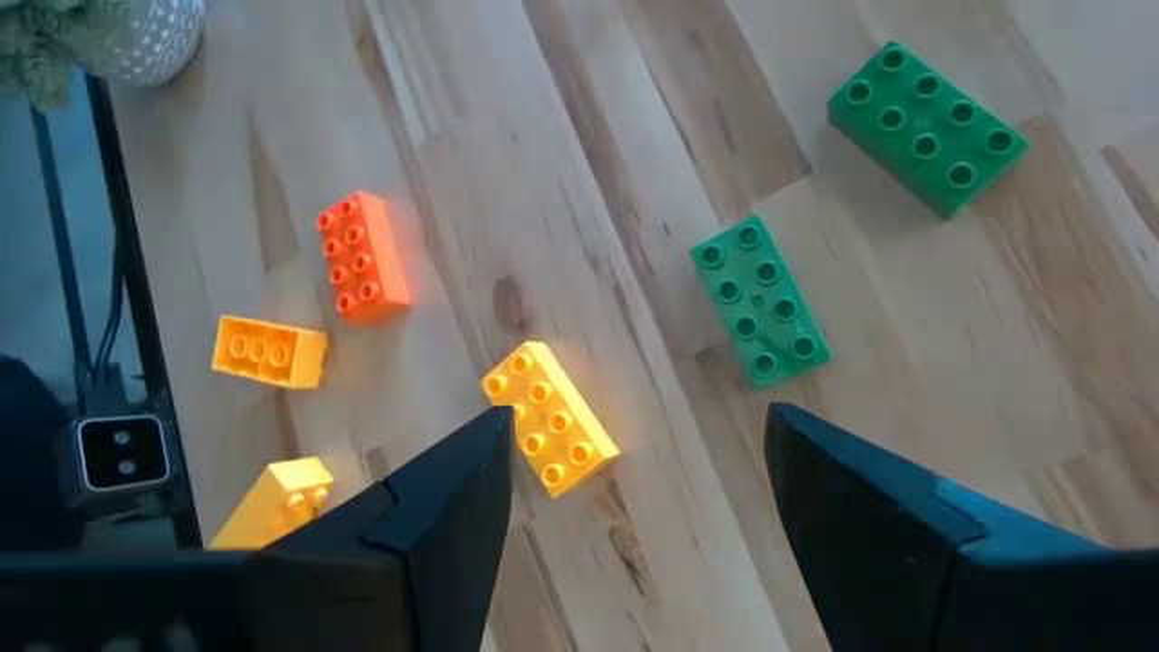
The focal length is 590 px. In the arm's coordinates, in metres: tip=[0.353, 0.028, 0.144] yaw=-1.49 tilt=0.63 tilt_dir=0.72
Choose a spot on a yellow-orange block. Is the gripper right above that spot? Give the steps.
Yellow-orange block: at (569, 450)
Spot straight below the gripper: (760, 416)
Error right in the image: about -0.077 m
Error up in the image: about -0.015 m
Image right, in the arm's axes = (cos(yaw), sin(yaw)) = (cos(-1.49), sin(-1.49)) = (0.081, -0.997)
Image up, in the arm's axes = (-sin(yaw), cos(yaw)) = (0.997, 0.081)
Move = error right * image right + error up * image up = -0.077 * (0.081, -0.997) + (-0.015) * (0.997, 0.081) = (-0.021, 0.076) m
Goal = tip + move = (0.353, 0.028) + (-0.021, 0.076) = (0.332, 0.104) m
Distance to move = sqrt((-0.021)^2 + 0.076^2) = 0.079 m
Lined up (within 0.02 m)? 0.079 >= 0.02, so no
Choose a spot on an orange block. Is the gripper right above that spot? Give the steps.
Orange block: at (359, 247)
Spot straight below the gripper: (760, 416)
Error right in the image: about -0.199 m
Error up in the image: about 0.087 m
Image right, in the arm's axes = (cos(yaw), sin(yaw)) = (cos(-1.49), sin(-1.49)) = (0.081, -0.997)
Image up, in the arm's axes = (-sin(yaw), cos(yaw)) = (0.997, 0.081)
Move = error right * image right + error up * image up = -0.199 * (0.081, -0.997) + 0.087 * (0.997, 0.081) = (0.071, 0.205) m
Goal = tip + move = (0.353, 0.028) + (0.071, 0.205) = (0.424, 0.233) m
Distance to move = sqrt(0.071^2 + 0.205^2) = 0.217 m
Lined up (within 0.02 m)? 0.217 >= 0.02, so no
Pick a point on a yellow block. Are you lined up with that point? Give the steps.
Yellow block: at (279, 506)
Spot straight below the gripper: (760, 416)
Error right in the image: about -0.238 m
Error up in the image: about -0.047 m
Image right, in the arm's axes = (cos(yaw), sin(yaw)) = (cos(-1.49), sin(-1.49)) = (0.081, -0.997)
Image up, in the arm's axes = (-sin(yaw), cos(yaw)) = (0.997, 0.081)
Move = error right * image right + error up * image up = -0.238 * (0.081, -0.997) + (-0.047) * (0.997, 0.081) = (-0.066, 0.233) m
Goal = tip + move = (0.353, 0.028) + (-0.066, 0.233) = (0.287, 0.261) m
Distance to move = sqrt((-0.066)^2 + 0.233^2) = 0.242 m
Lined up (within 0.02 m)? 0.242 >= 0.02, so no
